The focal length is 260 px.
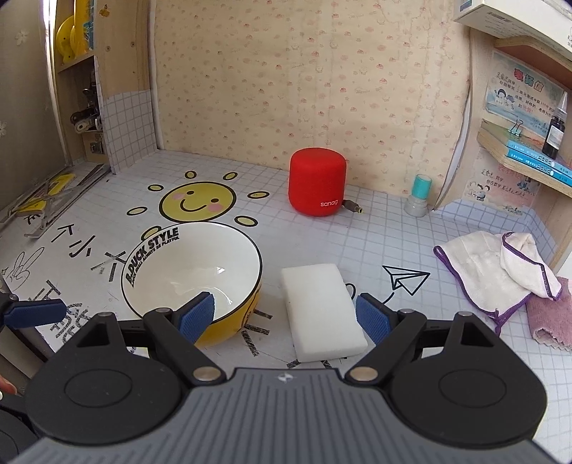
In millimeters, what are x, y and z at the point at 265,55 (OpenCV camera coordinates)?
(-34, -289, 366)

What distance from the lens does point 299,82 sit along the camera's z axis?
381 millimetres

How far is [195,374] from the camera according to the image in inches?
2.13

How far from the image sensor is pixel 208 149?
0.524 m

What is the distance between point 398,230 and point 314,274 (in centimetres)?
17.2

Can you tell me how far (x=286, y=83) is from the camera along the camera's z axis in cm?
38.9

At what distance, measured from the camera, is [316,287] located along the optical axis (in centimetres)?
24.7

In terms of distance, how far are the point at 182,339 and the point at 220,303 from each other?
169 mm

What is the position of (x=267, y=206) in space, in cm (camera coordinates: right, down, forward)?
(-2.8, -3.9, 39.1)

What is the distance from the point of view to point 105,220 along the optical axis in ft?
1.112

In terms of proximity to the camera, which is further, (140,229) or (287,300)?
(140,229)

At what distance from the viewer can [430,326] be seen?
0.081 m

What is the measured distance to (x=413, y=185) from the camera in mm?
381

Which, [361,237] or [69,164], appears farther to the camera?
[69,164]

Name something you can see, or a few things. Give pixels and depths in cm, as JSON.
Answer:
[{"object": "white sponge block", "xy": [322, 307], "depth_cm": 23.0}, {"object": "red cylindrical speaker", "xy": [317, 182], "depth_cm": 33.7}, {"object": "small teal-capped bottle", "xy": [418, 195], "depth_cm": 37.4}]

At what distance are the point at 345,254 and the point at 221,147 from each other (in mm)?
346

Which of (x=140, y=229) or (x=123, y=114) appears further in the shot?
(x=123, y=114)

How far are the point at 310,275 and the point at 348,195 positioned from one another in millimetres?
216
